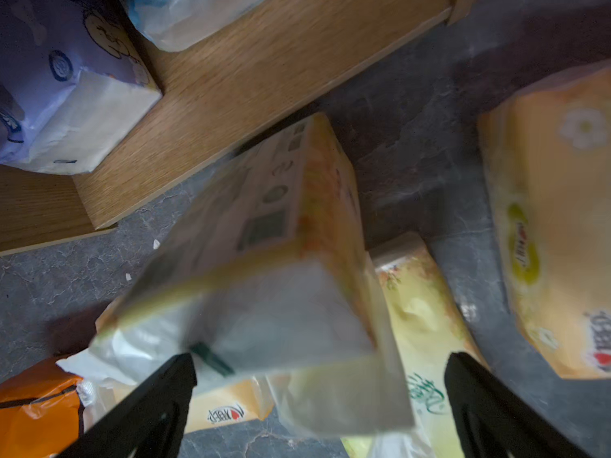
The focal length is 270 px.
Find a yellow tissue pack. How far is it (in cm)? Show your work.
Location: (596, 238)
Edge pixels: (594, 65), (594, 379)
Span in pixels = 379 - 65 = 314 px
True span ≈ 12.4 cm
Distance from the camera = focal length * true span / span in pixels = 270 * 12.4 / 314 = 10.7 cm
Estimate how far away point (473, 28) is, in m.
0.158
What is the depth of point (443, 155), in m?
0.171
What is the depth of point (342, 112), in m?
0.184
